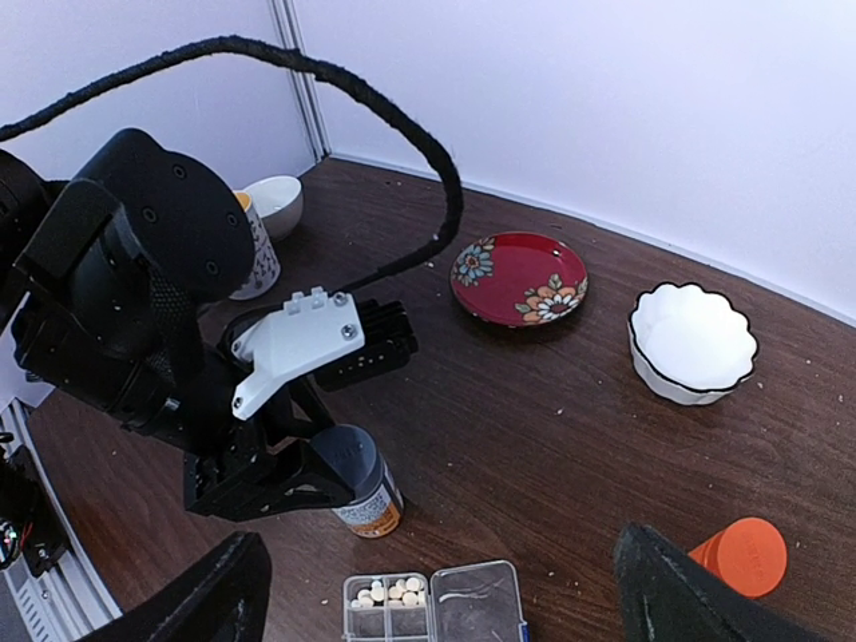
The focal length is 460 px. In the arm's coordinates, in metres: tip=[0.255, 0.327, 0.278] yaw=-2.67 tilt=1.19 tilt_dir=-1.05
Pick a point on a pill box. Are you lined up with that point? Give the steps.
Pill box: pixel (471, 605)
Where the gripper would land if lowered vertically: (484, 637)
Error right in the picture ≈ -0.009 m
Error up in the picture ≈ 0.026 m
Picture right, in the arm's axes = (cos(yaw), sin(yaw)) = (cos(-2.67), sin(-2.67)) = (-0.891, -0.454)
Picture up, in the arm's axes = (-sin(yaw), cos(yaw)) = (0.454, -0.891)
Move = error right × picture right + error up × picture up = -0.009 × (-0.891, -0.454) + 0.026 × (0.454, -0.891) = (0.020, -0.019) m
New position = tip + move = (0.255, 0.327) + (0.020, -0.019) = (0.275, 0.308) m
Distance to move = √(0.020² + (-0.019)²) = 0.028 m
Lined up (within 0.02 m)? 0.028 ≥ 0.02, so no
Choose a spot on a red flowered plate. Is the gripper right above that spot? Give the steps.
Red flowered plate: pixel (518, 280)
Where the gripper would land if lowered vertically: (484, 637)
Error right in the picture ≈ 0.063 m
Error up in the picture ≈ 0.370 m
Picture right, in the arm's axes = (cos(yaw), sin(yaw)) = (cos(-2.67), sin(-2.67)) = (-0.891, -0.454)
Picture up, in the arm's axes = (-sin(yaw), cos(yaw)) = (0.454, -0.891)
Move = error right × picture right + error up × picture up = 0.063 × (-0.891, -0.454) + 0.370 × (0.454, -0.891) = (0.112, -0.358) m
New position = tip + move = (0.255, 0.327) + (0.112, -0.358) = (0.367, -0.031) m
Distance to move = √(0.112² + (-0.358)²) = 0.375 m
Lined up (within 0.02 m)? 0.375 ≥ 0.02, so no
